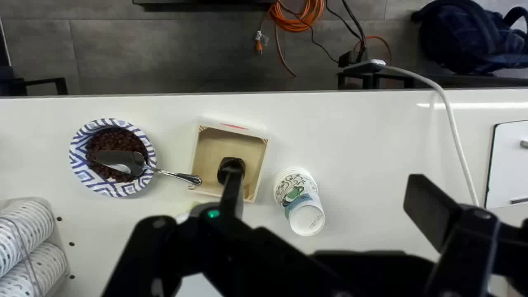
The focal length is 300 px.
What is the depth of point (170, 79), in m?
1.442
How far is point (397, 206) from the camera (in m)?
0.671
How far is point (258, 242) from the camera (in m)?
0.091
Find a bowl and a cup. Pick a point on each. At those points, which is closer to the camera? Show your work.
Bowl: at (110, 188), depth ≈ 58.1 cm
Cup: at (298, 200), depth ≈ 51.5 cm
Depths: 51.5 < 58.1
Answer: cup
